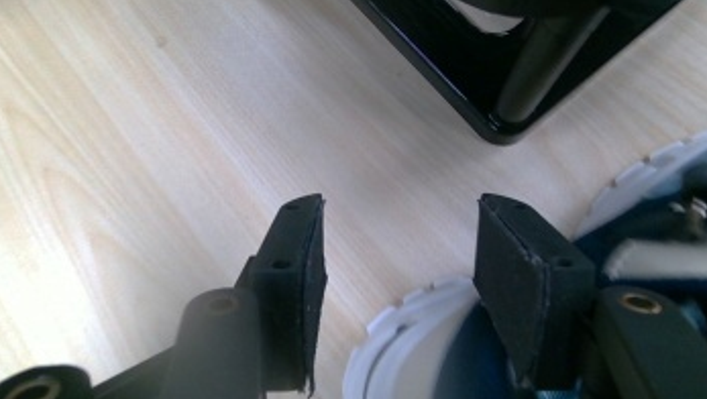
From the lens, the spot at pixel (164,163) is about 21 centimeters away.
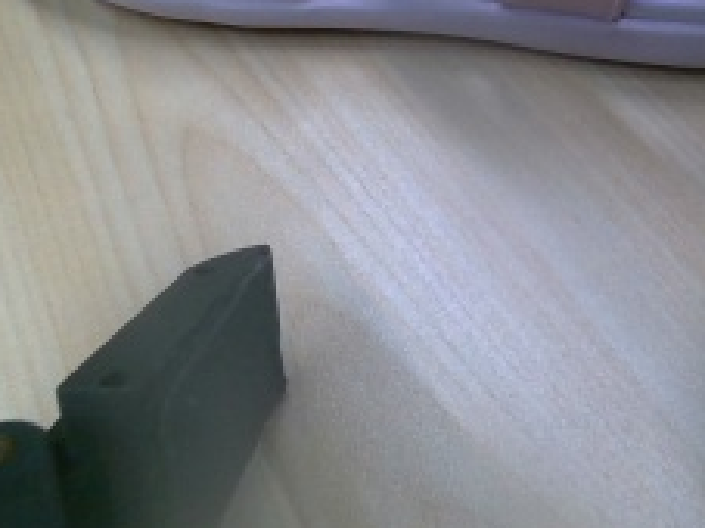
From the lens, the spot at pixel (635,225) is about 11 centimeters away.
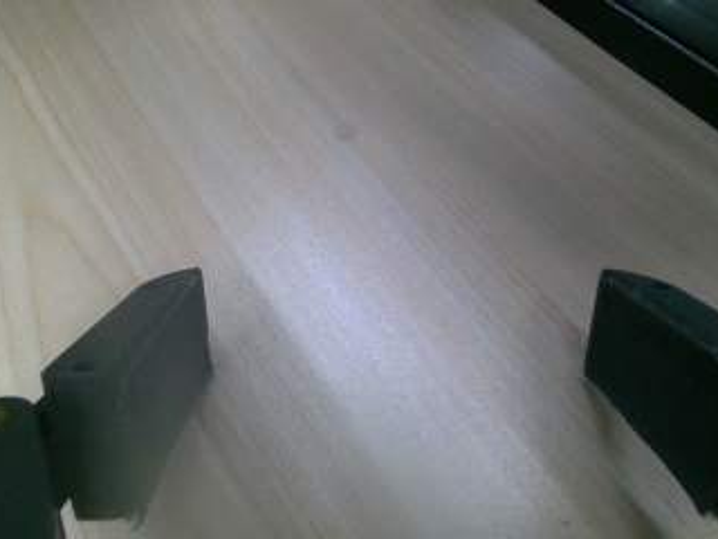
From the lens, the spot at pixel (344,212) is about 12 centimeters away.
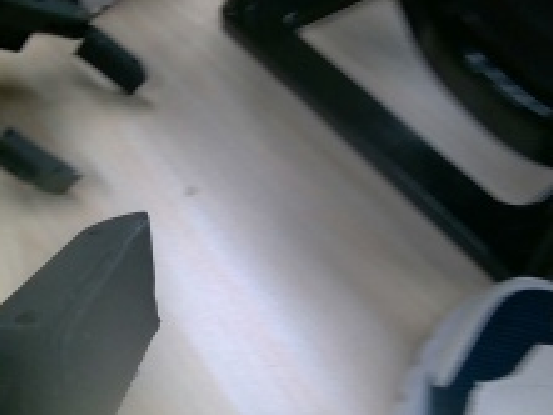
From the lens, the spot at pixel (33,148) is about 26 centimeters away.
